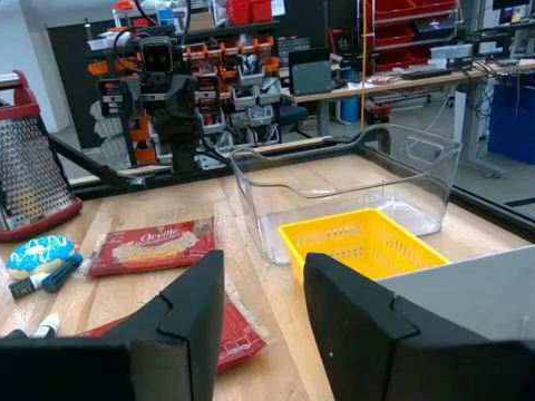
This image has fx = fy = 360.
Q: Look at the blue-frosted donut: is the basket at (358,237) to its left or its right in the photo?
A: right
Q: Looking at the picture, are the fingertips to the right or to the left of the red popcorn packet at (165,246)?
A: right
Q: Right or left — which way should the gripper go to line up with the grey bin at (507,294)?
A: right
Q: Quick check: if the gripper pushes 80 centimetres straight ahead, do the fingertips go beyond the red popcorn packet? True or false?
A: true
Q: Would a robot that picked up the grey bin at (507,294) and carried it to the basket at (358,237) need to move it farther from the camera or closer to the camera?
A: farther
Q: Which vertical image direction should the gripper follow to line up with the grey bin at (507,294)?
A: down
